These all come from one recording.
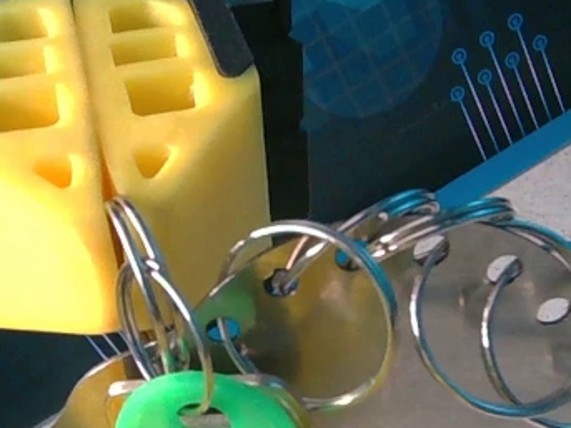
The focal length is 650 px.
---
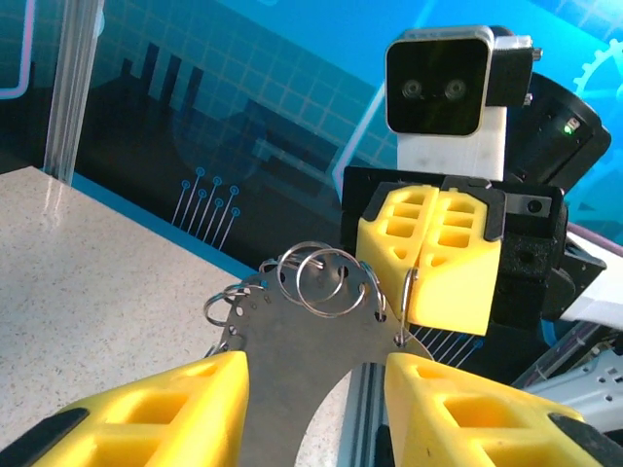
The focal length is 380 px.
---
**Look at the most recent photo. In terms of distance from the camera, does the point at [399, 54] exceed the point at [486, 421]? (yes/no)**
yes

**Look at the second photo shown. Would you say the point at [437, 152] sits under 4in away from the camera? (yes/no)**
no

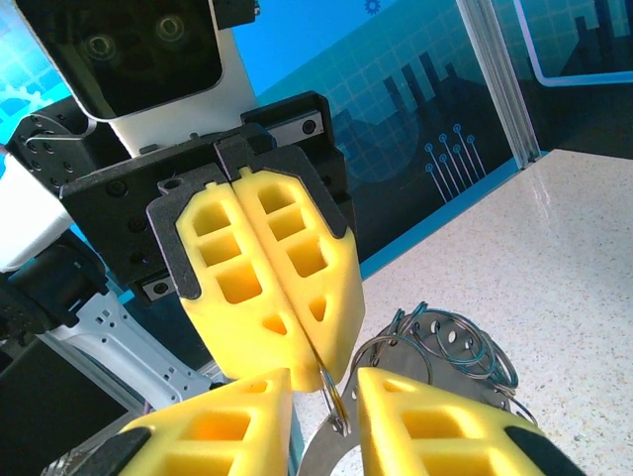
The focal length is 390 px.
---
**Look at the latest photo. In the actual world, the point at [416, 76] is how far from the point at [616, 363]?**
23.5in

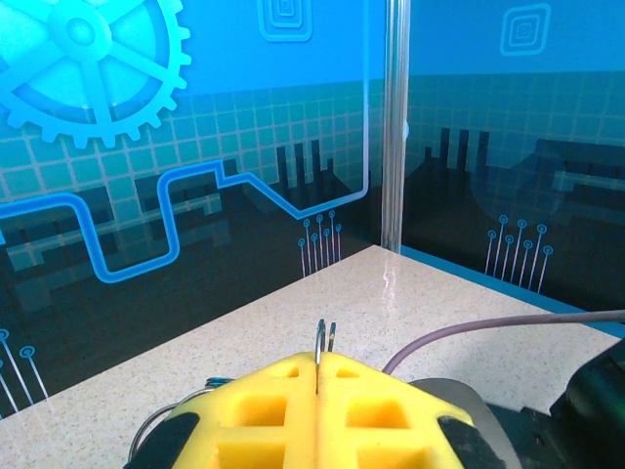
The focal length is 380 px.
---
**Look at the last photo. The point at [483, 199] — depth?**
31.3in

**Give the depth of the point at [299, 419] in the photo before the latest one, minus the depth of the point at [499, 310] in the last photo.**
-4.2in

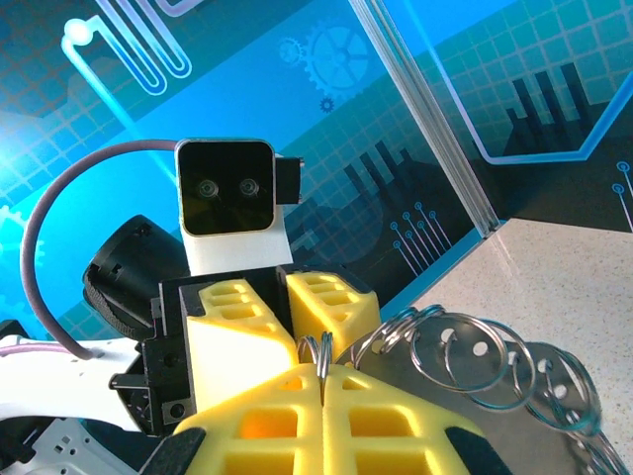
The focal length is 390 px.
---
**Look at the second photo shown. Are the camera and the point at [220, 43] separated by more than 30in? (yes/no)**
no

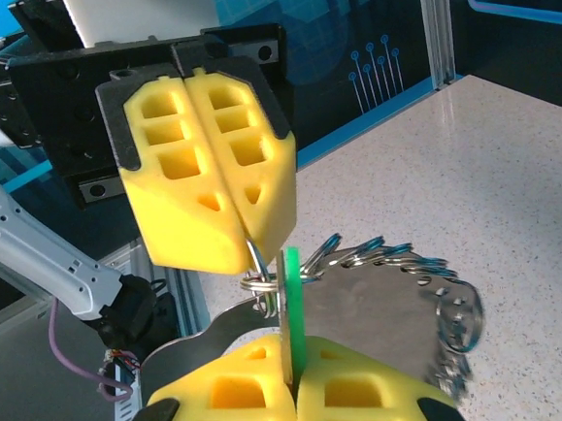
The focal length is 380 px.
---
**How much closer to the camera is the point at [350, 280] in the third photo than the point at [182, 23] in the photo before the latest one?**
22.5in

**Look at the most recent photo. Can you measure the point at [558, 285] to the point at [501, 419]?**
7.0in

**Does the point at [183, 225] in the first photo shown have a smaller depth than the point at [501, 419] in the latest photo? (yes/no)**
yes

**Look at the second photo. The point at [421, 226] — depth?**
5.4in

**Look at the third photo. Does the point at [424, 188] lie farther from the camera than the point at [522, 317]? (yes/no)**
yes

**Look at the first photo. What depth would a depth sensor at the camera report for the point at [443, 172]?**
33.2in

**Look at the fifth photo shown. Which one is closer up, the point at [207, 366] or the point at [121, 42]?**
the point at [207, 366]

